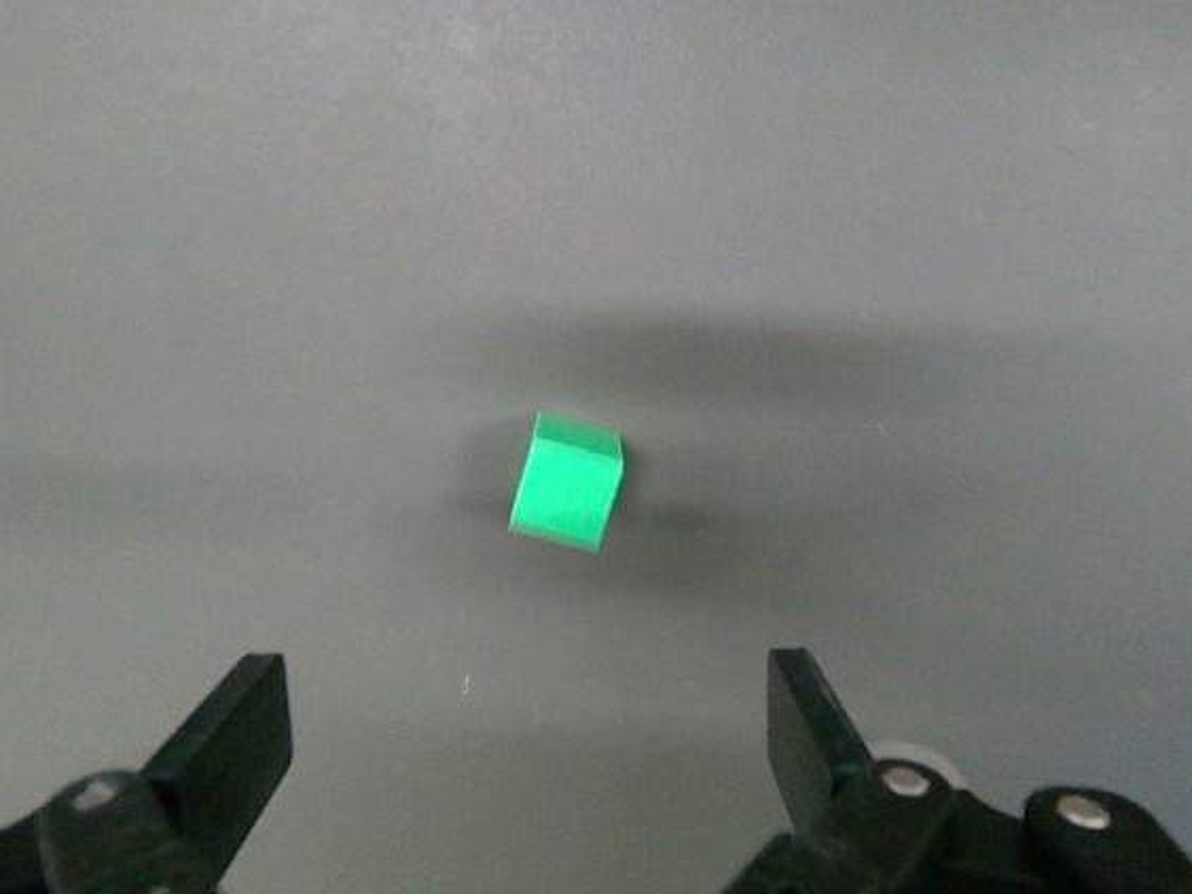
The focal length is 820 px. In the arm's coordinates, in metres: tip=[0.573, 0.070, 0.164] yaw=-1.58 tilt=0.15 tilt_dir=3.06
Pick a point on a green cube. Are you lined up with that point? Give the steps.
Green cube: pixel (570, 481)
Going straight down, the gripper lands at: (557, 480)
Offset right in the image ≈ 0.004 m
Offset up in the image ≈ -0.001 m
Image right, in the arm's axes = (cos(yaw), sin(yaw)) = (cos(-1.58), sin(-1.58)) = (-0.009, -1.000)
Image up, in the arm's axes = (-sin(yaw), cos(yaw)) = (1.000, -0.009)
Move = offset right * image right + offset up * image up = 0.004 * (-0.009, -1.000) + (-0.001) * (1.000, -0.009) = (-0.001, -0.004) m
Goal = tip + move = (0.573, 0.070) + (-0.001, -0.004) = (0.572, 0.066) m
Length of the move = sqrt((-0.001)^2 + (-0.004)^2) = 0.004 m
Lined up (within 0.02 m)? 0.004 < 0.02, so yes
